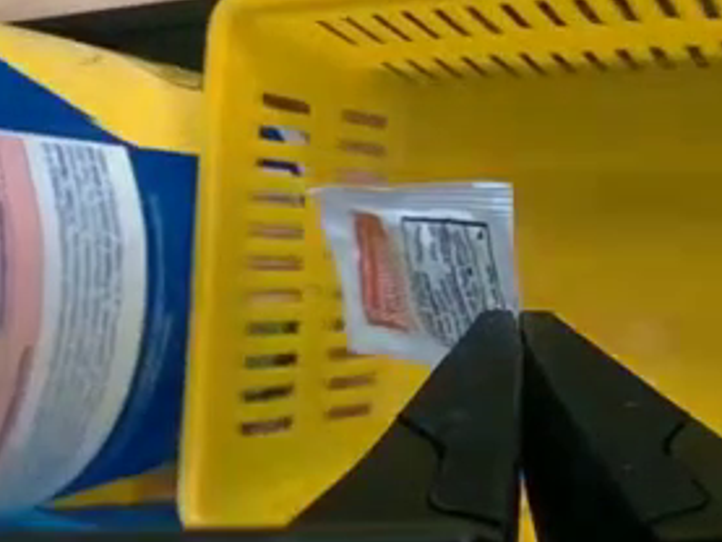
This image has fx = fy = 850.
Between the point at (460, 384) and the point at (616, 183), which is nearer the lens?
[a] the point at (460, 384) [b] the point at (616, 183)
[a] the point at (460, 384)

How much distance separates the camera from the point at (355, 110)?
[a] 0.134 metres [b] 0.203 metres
[b] 0.203 metres

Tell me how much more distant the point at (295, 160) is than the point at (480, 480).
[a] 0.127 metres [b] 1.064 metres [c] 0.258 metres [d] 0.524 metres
[a] 0.127 metres

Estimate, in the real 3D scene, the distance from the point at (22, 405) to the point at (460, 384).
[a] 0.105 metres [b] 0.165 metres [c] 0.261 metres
[a] 0.105 metres

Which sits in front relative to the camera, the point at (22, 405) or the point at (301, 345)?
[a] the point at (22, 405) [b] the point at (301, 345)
[a] the point at (22, 405)

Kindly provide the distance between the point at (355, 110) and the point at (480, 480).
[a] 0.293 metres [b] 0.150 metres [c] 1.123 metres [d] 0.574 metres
[b] 0.150 metres

